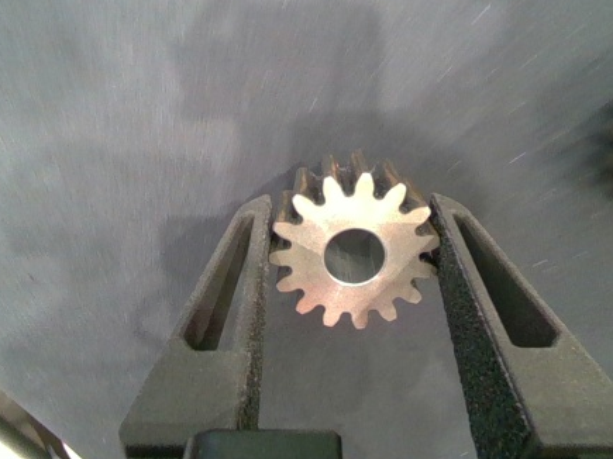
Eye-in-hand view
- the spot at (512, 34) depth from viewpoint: 132 mm
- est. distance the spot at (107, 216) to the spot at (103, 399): 76 mm
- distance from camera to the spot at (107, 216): 152 mm
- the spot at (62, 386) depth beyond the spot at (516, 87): 38 mm
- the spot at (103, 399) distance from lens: 177 mm
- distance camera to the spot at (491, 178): 146 mm
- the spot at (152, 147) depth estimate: 144 mm
